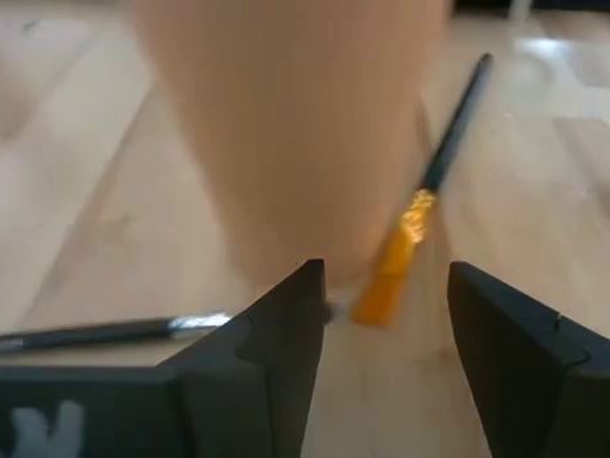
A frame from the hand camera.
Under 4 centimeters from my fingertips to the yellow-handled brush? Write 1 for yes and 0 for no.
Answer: 1
